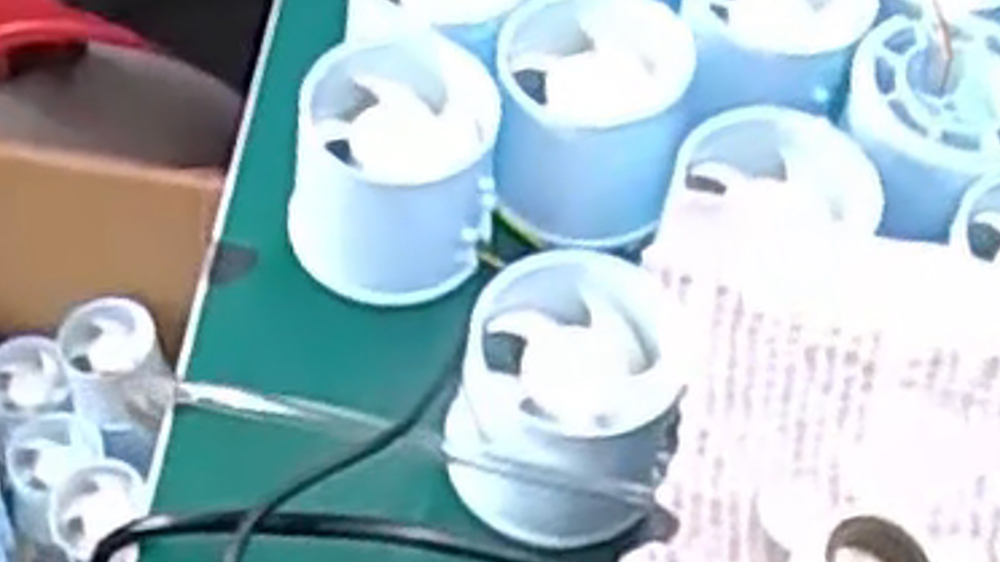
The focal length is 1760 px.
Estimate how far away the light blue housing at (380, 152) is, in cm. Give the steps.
Edges: (393, 28), (393, 308)
True span ≈ 7.5 cm
Apparent span = 308 - 28 = 280 px
Distance from the camera = focal length × true span / apparent span = 1760 × 7.5 / 280 = 47.1 cm
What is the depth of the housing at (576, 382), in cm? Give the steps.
Edges: (561, 249), (561, 552)
True span ≈ 7.3 cm
Apparent span = 552 - 249 = 303 px
Distance from the camera = focal length × true span / apparent span = 1760 × 7.3 / 303 = 42.4 cm
